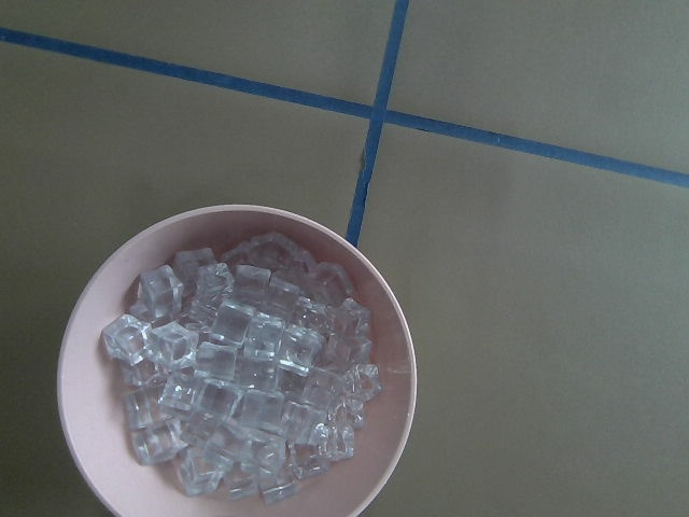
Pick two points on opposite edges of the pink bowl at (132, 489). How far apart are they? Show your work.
Real span ≈ 20.2 cm
Opposite edges: (59, 361), (415, 361)
Span in the image = 415 − 59 = 356 px
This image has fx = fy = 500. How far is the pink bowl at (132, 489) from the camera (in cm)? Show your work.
Depth = focal length × real span ÷ span in the image = 500 × 20.2 ÷ 356 = 28.4 cm
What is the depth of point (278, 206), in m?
0.38
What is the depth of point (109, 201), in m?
0.38
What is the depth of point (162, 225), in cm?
28.2
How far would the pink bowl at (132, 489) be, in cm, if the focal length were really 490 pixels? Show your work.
Depth = focal length × real span ÷ span in the image = 490 × 20.2 ÷ 356 = 27.8 cm
